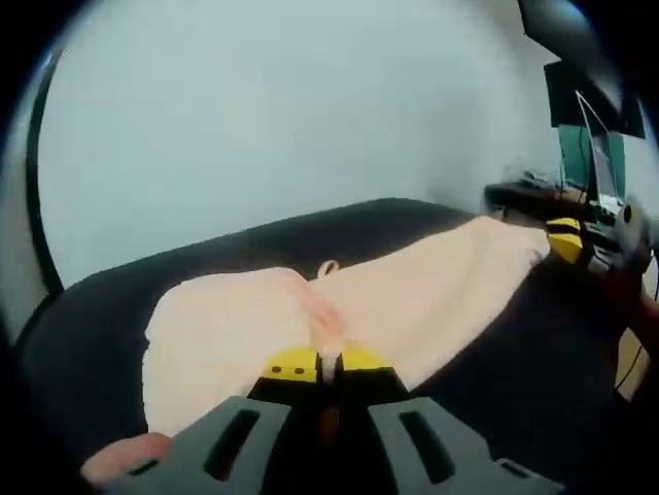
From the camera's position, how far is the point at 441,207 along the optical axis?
1.725 feet

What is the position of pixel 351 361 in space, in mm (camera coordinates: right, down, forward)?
(7, 50, 88)

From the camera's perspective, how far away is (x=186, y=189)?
42.7 centimetres

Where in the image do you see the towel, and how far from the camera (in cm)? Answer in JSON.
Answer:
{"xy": [412, 294], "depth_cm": 19.2}

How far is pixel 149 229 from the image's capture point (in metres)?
0.405

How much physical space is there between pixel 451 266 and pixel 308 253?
0.206m

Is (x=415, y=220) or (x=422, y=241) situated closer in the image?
(x=422, y=241)

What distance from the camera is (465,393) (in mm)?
97

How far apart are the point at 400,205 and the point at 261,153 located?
390 millimetres

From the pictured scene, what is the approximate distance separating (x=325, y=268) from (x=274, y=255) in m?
0.113

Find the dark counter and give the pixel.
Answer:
(103, 320)

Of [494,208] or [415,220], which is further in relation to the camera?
[494,208]

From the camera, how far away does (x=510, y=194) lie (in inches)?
32.34

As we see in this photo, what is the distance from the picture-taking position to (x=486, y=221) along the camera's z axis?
34.1 cm

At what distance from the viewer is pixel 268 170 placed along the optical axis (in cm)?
50.8

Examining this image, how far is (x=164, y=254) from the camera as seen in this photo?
16.41 inches

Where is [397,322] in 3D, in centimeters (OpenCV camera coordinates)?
(4.8, 5.6, 15.6)

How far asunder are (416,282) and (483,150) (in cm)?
108.8

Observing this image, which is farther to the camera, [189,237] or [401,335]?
[189,237]
